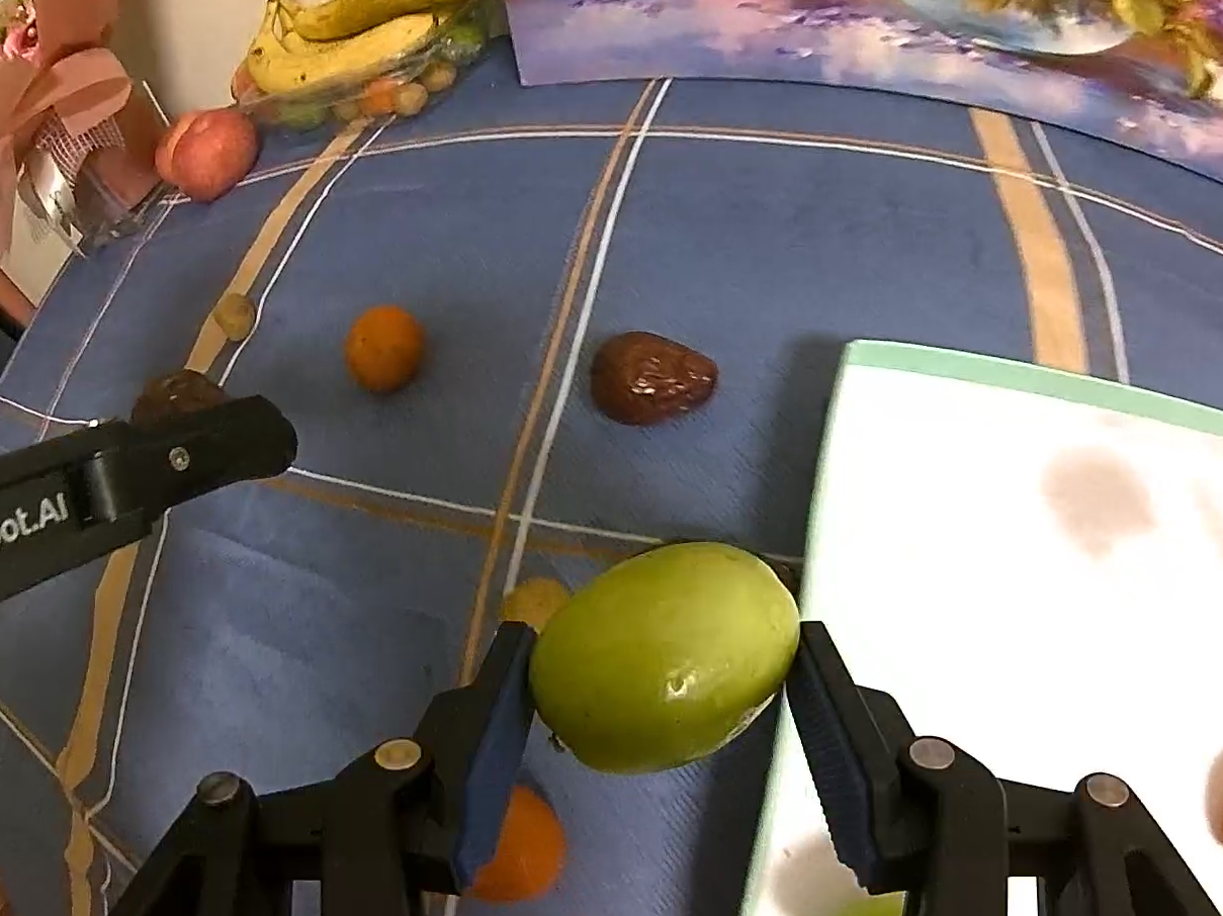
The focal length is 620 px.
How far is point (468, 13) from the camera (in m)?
0.332
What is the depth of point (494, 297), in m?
0.265
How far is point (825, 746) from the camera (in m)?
0.085
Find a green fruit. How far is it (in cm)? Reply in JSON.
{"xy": [666, 658], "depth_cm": 9.1}
